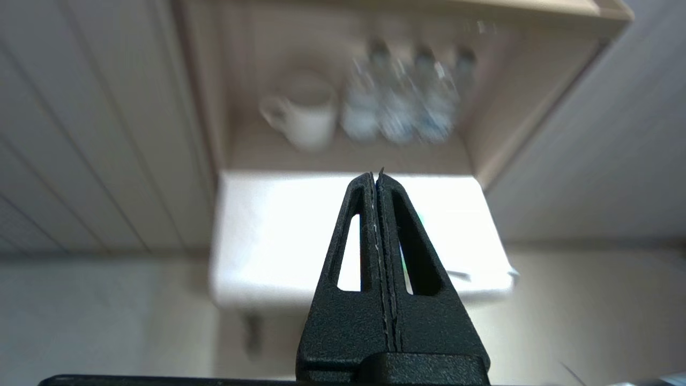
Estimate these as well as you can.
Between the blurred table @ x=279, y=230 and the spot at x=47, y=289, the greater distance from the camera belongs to the spot at x=47, y=289.
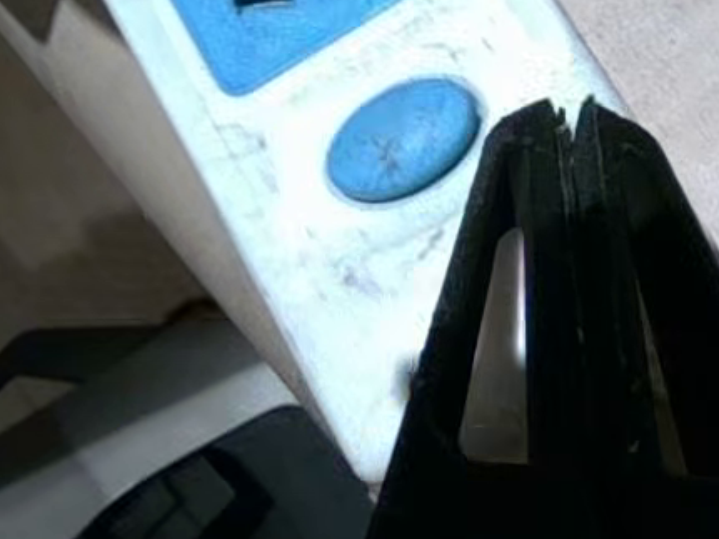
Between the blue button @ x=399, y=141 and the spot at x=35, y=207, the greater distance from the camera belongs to the spot at x=35, y=207.
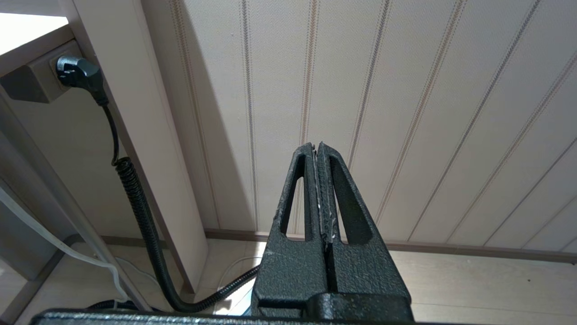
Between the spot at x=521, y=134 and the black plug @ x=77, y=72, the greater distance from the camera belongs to the spot at x=521, y=134.
